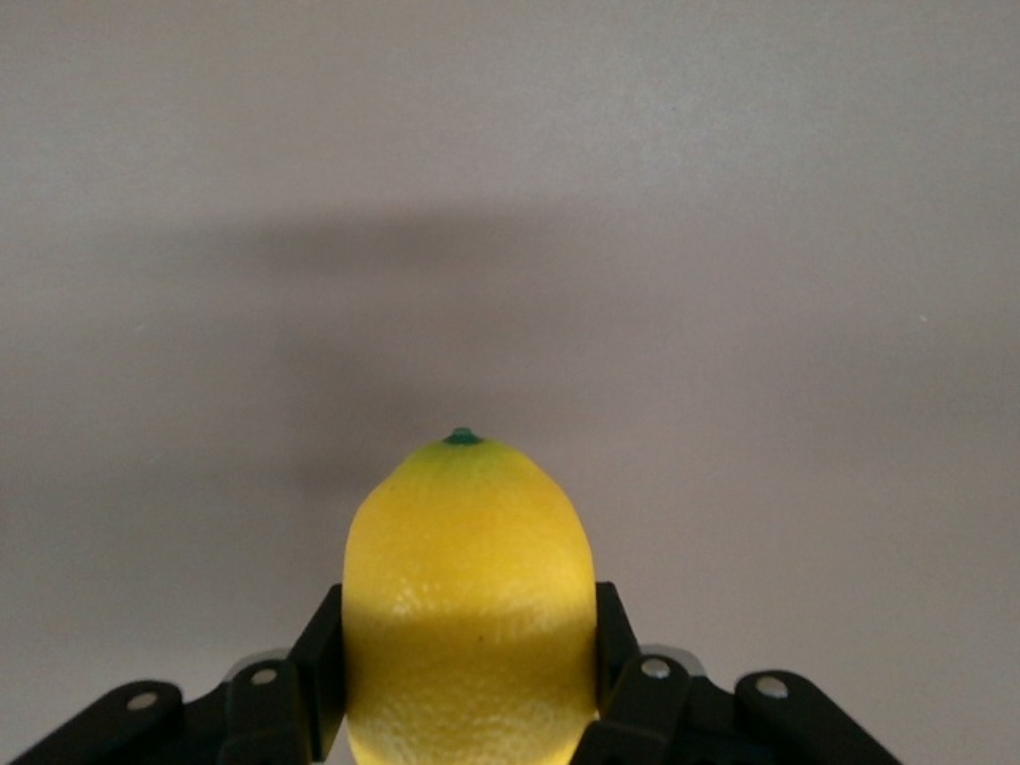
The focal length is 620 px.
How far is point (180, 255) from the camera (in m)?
0.331
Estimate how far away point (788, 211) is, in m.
0.315
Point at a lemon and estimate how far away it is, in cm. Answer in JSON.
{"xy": [469, 574], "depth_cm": 12.2}
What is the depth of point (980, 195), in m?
0.310
